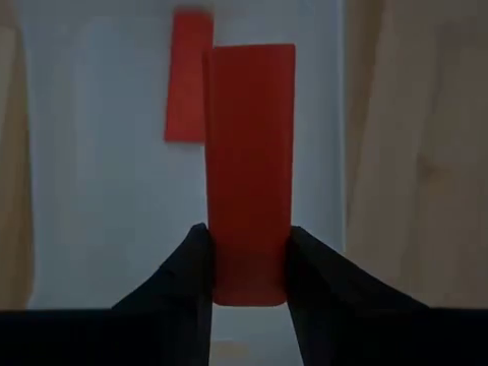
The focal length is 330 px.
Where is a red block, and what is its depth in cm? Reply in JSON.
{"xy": [249, 70], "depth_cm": 8.3}
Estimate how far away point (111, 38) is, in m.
0.209
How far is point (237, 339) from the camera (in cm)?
22.9
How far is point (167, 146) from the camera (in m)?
0.214
